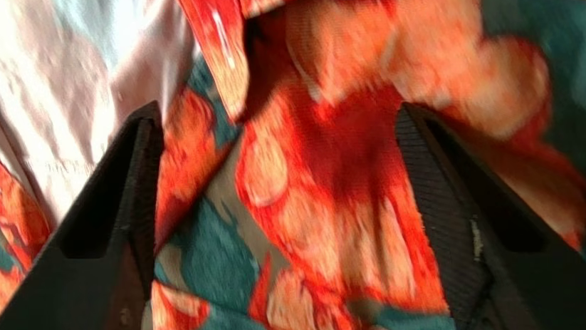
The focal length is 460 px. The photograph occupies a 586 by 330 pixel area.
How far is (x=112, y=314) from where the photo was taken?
0.223ft

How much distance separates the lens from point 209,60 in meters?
0.149

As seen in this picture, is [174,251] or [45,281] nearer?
[45,281]

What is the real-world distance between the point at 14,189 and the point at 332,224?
17.4 centimetres

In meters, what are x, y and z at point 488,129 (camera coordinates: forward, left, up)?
(0.117, -0.047, 0.009)

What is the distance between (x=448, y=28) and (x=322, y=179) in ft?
0.180

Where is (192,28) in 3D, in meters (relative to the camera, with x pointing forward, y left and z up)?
(0.149, 0.034, 0.046)

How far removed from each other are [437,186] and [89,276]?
0.067 meters

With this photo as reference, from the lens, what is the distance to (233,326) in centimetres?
17.7

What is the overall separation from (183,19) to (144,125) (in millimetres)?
73

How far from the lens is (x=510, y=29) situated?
0.356 feet

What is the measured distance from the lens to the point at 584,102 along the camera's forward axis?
0.105 metres

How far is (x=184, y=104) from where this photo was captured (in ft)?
0.535

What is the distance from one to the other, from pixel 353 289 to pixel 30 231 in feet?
0.576

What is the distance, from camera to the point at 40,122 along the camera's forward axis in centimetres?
21.0

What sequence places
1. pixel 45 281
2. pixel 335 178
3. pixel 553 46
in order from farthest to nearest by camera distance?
pixel 335 178, pixel 553 46, pixel 45 281

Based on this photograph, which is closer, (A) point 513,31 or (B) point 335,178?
(A) point 513,31

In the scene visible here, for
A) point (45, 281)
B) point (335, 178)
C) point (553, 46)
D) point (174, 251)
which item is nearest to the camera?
point (45, 281)

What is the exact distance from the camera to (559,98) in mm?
107

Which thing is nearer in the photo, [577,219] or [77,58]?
[577,219]

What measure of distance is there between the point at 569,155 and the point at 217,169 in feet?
0.345

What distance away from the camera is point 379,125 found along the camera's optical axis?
0.434ft

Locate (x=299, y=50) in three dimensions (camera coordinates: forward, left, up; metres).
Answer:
(0.135, -0.001, 0.034)
